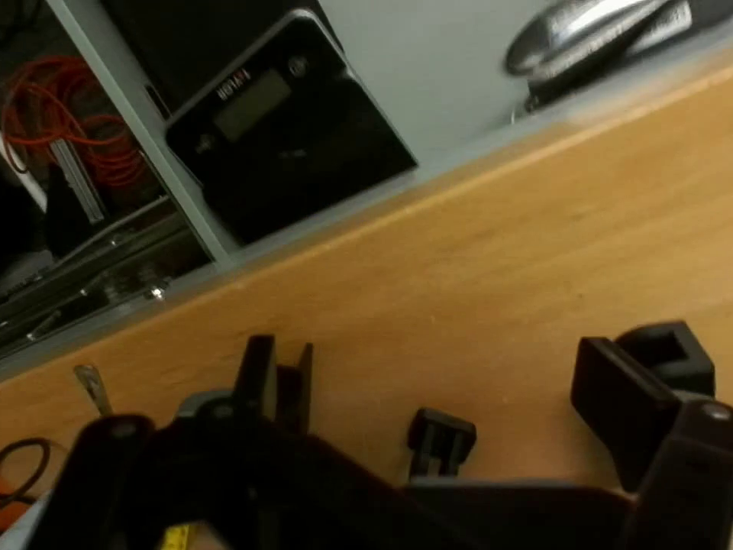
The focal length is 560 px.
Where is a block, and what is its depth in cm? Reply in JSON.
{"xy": [674, 354], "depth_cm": 27.8}
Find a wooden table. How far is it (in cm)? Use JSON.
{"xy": [502, 252], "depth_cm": 31.1}
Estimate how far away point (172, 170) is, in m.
0.43
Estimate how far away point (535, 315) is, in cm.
32.4
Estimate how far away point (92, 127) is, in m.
1.31
